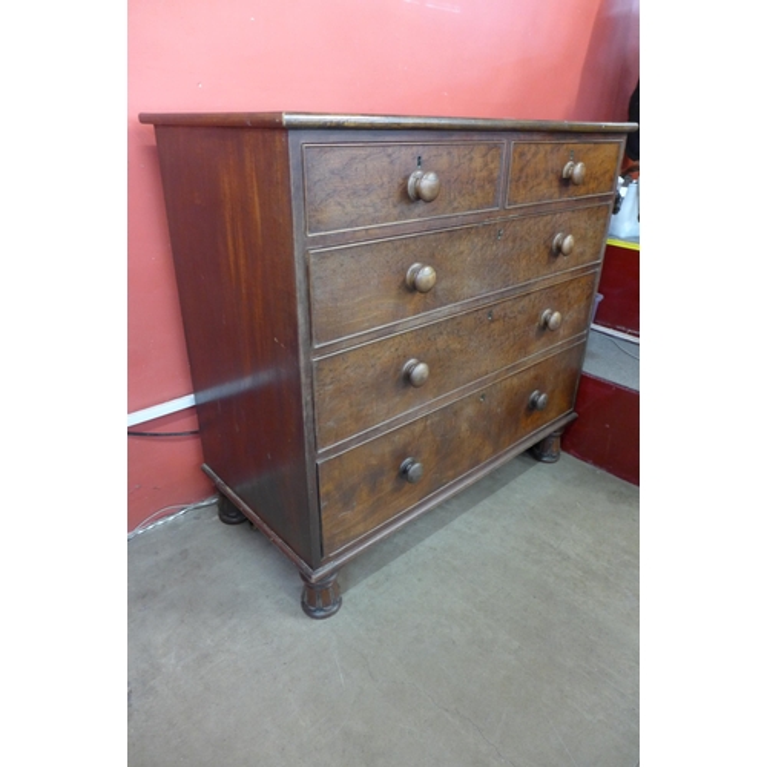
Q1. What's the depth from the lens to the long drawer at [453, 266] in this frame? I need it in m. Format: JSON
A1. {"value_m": 1.659}

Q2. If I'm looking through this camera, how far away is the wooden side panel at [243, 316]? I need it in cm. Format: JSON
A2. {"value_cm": 158.8}

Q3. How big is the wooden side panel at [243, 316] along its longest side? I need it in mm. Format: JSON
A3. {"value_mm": 964}

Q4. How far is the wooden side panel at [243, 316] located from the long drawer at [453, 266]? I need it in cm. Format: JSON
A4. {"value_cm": 48.0}

